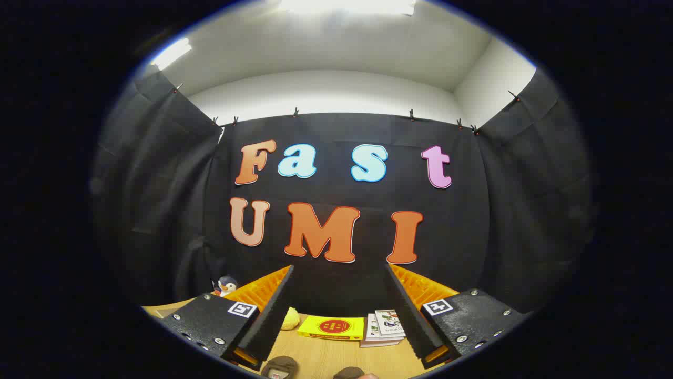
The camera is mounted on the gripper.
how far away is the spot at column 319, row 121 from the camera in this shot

102.4 centimetres

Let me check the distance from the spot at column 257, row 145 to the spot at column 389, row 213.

97.6 centimetres

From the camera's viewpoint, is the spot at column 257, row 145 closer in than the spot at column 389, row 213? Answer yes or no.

no

